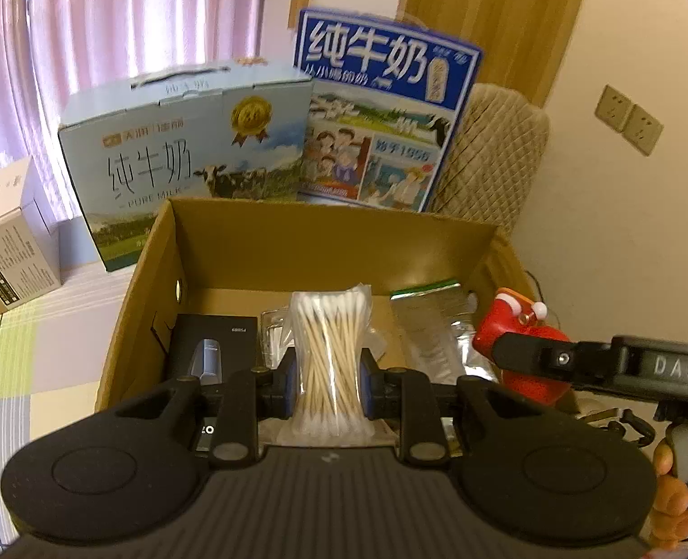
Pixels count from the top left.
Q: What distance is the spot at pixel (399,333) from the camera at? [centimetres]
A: 37.0cm
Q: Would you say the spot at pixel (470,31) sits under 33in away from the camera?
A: Yes
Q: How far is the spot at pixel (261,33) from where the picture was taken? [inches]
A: 36.7in
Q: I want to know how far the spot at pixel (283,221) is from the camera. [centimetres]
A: 30.0cm
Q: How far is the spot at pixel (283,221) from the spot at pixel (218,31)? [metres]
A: 1.056m
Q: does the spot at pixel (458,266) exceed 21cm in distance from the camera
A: Yes
